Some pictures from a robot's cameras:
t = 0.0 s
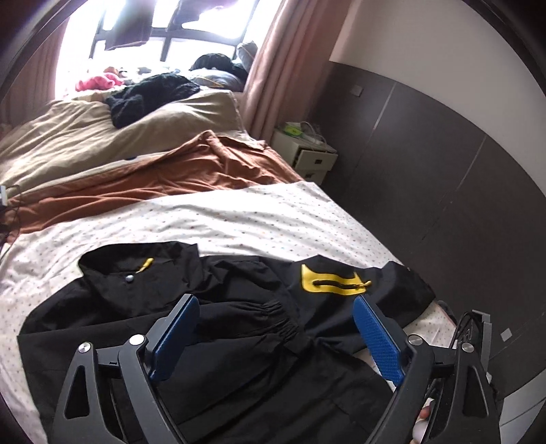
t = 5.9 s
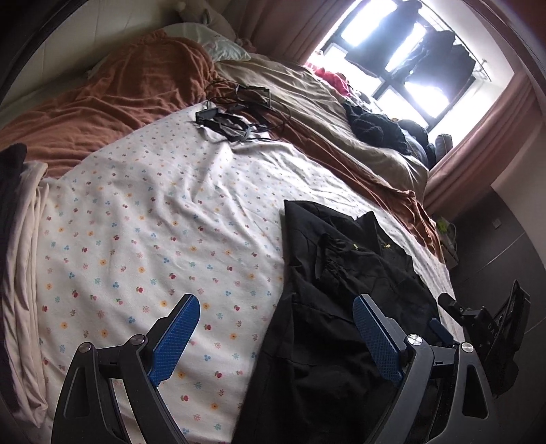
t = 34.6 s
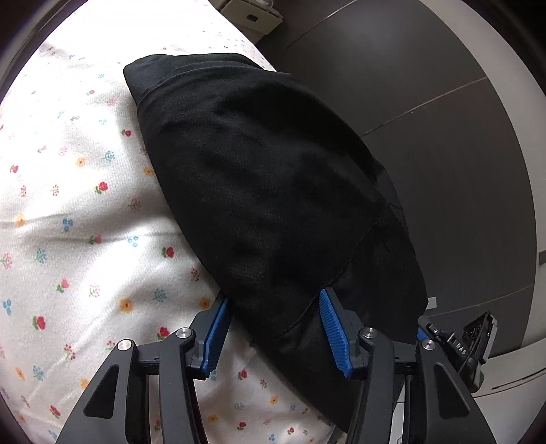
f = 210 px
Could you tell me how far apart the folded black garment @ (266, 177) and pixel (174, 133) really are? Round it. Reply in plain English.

That's roughly 6 centimeters.

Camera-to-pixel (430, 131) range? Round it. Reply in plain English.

I'd estimate 67 centimeters.

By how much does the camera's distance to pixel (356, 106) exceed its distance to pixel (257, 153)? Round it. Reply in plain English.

71 centimeters, approximately.

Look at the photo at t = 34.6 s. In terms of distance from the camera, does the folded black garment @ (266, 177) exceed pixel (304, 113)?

No.

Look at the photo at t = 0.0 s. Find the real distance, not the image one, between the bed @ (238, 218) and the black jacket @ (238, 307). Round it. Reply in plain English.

Estimated: 24 centimeters.

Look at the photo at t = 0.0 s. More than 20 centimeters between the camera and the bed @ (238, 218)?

Yes.

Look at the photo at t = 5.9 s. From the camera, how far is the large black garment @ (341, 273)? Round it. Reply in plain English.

33 centimeters from the camera.

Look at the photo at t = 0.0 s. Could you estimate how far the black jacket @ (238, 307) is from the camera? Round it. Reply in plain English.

About 32 centimeters from the camera.

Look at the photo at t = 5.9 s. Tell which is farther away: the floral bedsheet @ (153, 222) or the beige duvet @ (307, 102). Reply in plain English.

I think the beige duvet.

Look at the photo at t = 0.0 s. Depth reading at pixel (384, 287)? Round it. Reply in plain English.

Pixel (384, 287) sits about 43 centimeters away.

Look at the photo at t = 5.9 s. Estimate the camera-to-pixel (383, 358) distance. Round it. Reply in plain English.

Maybe 7 centimeters.

